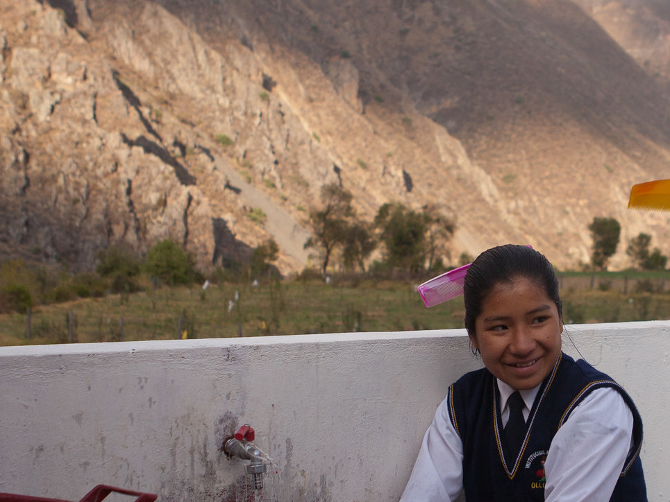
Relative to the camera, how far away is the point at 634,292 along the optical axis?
28997 mm

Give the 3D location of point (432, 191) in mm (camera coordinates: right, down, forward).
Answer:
(5063, -3060, 51802)

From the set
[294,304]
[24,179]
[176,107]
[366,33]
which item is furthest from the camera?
[366,33]

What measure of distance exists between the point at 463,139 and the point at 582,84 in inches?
603

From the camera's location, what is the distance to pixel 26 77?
124ft

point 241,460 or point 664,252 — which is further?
point 664,252

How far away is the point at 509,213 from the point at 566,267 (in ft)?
24.8

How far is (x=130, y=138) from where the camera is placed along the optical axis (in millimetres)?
38833

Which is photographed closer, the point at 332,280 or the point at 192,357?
the point at 192,357

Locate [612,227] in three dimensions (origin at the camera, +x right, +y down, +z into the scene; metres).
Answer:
(14.09, -1.19, 50.29)

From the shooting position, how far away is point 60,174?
35.8 metres

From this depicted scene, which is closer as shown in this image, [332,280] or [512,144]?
[332,280]

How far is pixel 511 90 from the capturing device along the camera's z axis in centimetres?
6633

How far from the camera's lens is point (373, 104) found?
5790 centimetres

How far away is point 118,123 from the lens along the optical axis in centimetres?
3891

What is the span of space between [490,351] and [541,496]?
309 millimetres

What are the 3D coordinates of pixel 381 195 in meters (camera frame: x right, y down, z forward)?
(2.32, -2.63, 48.81)

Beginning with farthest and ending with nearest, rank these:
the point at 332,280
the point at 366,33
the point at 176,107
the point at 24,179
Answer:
1. the point at 366,33
2. the point at 176,107
3. the point at 24,179
4. the point at 332,280

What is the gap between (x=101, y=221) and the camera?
3598 cm

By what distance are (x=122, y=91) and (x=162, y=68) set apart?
607cm

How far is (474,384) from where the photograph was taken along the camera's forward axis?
90.7 inches

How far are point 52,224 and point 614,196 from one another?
3556 cm

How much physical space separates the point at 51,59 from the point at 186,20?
11240 millimetres
